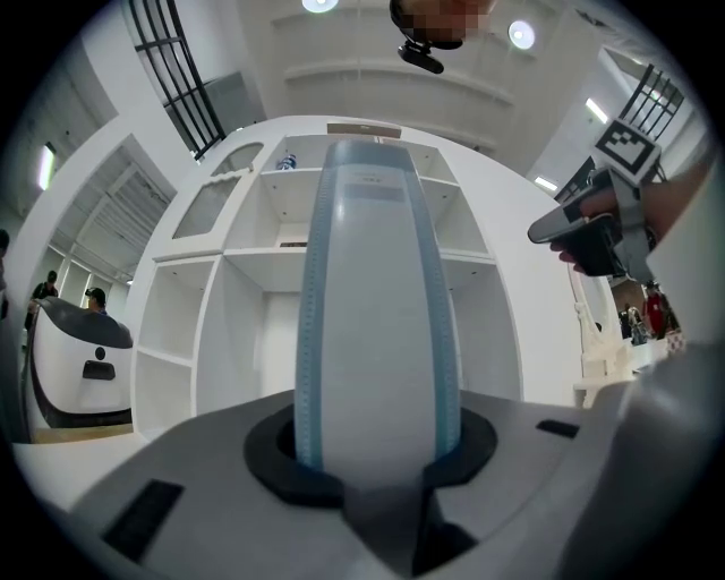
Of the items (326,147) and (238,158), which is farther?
(326,147)

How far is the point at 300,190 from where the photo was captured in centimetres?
52.1

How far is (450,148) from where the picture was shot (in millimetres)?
1065

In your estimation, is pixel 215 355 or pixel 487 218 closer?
pixel 215 355

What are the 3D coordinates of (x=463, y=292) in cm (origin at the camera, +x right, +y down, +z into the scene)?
(33.5, 0.6, 52.7)

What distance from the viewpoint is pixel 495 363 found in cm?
36.7

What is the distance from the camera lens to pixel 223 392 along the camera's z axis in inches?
11.69

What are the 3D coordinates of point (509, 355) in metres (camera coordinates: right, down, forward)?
(0.350, 0.155, 0.325)

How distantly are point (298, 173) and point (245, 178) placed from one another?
17.0 centimetres

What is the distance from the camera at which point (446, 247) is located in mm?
603

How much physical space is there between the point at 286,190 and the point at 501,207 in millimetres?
1141

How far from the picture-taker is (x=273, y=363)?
1.615 ft

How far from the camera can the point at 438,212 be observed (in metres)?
0.61

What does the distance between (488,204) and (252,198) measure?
3.751ft

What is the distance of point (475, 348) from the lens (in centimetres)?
45.7

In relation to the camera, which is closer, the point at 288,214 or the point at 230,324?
the point at 230,324

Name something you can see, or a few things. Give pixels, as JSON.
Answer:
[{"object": "folder", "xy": [377, 317]}]

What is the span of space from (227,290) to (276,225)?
14.88 inches
